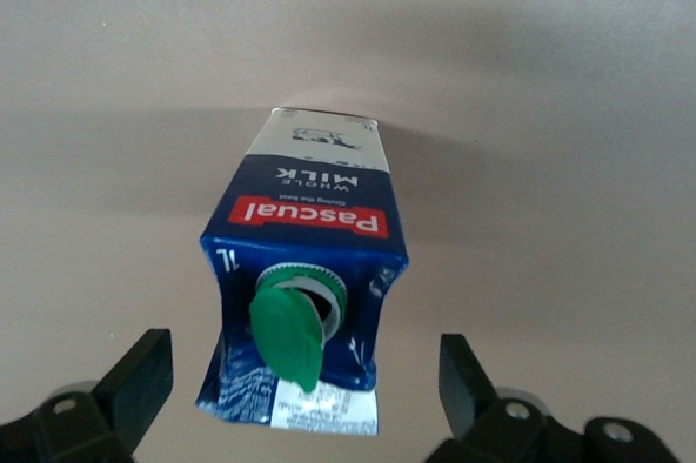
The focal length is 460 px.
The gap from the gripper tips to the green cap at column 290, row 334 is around 3 cm.
